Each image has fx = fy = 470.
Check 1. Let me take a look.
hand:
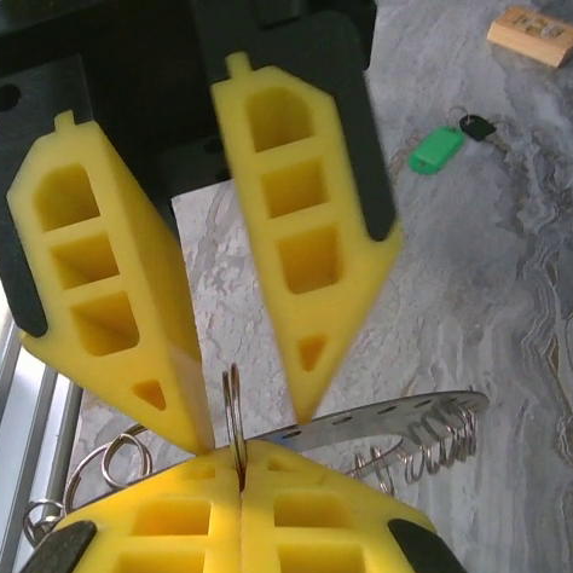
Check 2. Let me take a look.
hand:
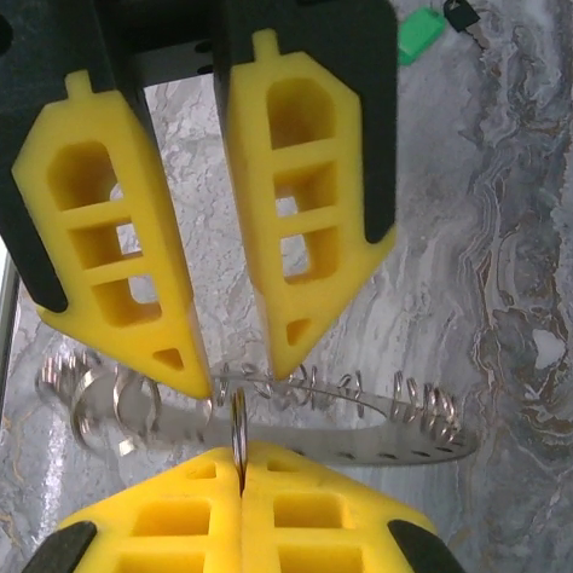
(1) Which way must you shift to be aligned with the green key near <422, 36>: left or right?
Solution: That's right.
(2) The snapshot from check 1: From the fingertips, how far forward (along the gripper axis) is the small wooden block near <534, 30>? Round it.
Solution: It's 33 cm.
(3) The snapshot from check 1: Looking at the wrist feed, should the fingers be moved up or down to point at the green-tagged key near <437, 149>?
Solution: In the picture, up.
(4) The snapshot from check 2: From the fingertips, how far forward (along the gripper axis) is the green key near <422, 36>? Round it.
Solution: The green key near <422, 36>: 27 cm.
